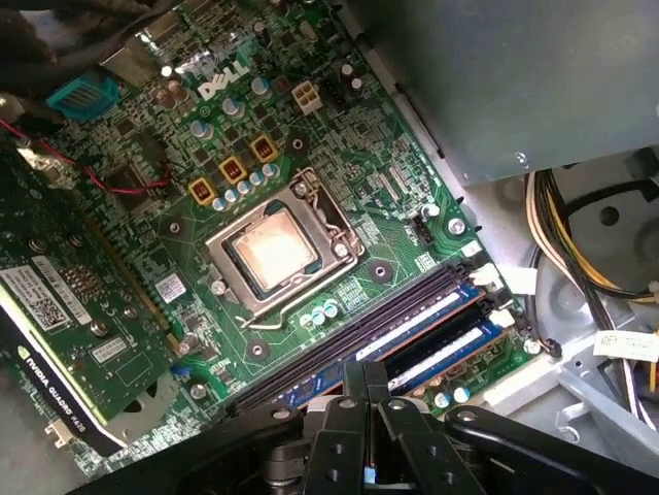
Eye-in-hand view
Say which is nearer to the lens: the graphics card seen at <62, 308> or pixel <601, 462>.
Pixel <601, 462>.
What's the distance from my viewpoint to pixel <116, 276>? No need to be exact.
About 19 centimeters.
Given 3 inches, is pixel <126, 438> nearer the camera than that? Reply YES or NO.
NO.
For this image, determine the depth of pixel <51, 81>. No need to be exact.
About 15 centimeters.
